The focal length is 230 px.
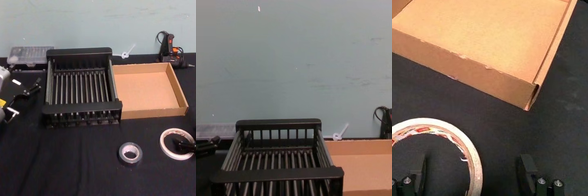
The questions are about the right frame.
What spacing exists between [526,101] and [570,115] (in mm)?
46

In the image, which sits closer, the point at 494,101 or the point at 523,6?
the point at 494,101

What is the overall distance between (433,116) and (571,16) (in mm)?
224

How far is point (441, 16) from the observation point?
28.6cm

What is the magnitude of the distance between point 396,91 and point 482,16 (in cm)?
14.7

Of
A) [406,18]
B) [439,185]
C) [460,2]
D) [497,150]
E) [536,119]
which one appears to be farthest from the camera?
[460,2]

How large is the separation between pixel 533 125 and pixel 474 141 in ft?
0.182

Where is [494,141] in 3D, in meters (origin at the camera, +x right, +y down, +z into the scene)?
(0.003, 0.037, 0.201)

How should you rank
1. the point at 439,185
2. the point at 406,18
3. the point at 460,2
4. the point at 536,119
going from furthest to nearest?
1. the point at 460,2
2. the point at 406,18
3. the point at 536,119
4. the point at 439,185

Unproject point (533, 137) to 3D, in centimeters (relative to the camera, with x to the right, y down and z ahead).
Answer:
(3.7, 3.4, 20.7)

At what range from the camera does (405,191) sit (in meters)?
0.144

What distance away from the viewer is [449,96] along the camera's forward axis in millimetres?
221

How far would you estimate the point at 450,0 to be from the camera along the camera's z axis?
0.306m

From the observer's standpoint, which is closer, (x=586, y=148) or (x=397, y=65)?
(x=586, y=148)

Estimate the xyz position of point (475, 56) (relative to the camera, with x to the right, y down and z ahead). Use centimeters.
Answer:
(-1.6, -4.5, 25.3)

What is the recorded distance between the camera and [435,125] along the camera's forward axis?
19.5 centimetres

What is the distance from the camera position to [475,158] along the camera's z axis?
184 millimetres

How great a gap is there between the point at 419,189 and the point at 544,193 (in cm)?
8.1

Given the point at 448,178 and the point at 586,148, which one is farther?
the point at 586,148

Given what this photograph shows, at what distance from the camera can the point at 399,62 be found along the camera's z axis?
23.9cm

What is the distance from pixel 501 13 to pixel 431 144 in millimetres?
193

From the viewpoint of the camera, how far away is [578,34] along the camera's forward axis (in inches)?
11.51

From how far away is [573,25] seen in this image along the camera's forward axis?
0.986ft
